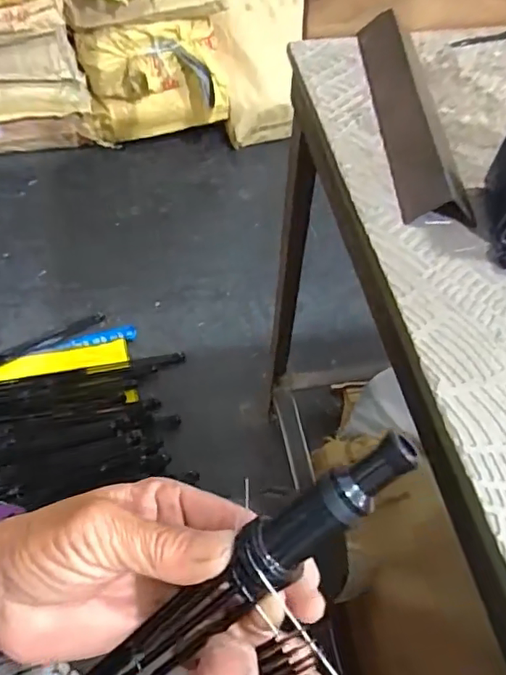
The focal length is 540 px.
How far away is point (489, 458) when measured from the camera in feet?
0.942

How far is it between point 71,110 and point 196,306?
779mm

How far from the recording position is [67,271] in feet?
4.640

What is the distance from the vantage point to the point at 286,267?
77.1 cm

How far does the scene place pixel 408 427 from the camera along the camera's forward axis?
0.968 meters

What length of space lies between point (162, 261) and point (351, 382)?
599 millimetres

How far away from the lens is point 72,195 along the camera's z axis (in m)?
1.574

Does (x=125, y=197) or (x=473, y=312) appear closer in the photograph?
(x=473, y=312)

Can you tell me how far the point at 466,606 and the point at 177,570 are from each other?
78.5 cm

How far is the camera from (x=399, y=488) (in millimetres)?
1002

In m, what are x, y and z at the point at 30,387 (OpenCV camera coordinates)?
(-0.496, 0.112, 1.186)

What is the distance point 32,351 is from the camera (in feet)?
4.070

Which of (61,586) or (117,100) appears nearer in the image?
(61,586)

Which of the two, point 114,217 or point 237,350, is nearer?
point 237,350

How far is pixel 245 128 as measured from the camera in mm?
1683

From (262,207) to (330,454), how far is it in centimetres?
81.0

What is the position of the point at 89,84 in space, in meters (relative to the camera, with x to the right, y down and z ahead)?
(-0.480, -0.741, 1.574)

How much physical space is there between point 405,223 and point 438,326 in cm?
8.9

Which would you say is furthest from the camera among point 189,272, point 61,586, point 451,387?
point 189,272

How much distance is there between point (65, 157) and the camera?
1.651 m

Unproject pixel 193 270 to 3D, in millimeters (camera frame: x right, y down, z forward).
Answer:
(-158, -177, 1412)

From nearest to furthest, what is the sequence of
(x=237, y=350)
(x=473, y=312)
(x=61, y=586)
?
(x=61, y=586), (x=473, y=312), (x=237, y=350)

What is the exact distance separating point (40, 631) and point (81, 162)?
163.8 cm
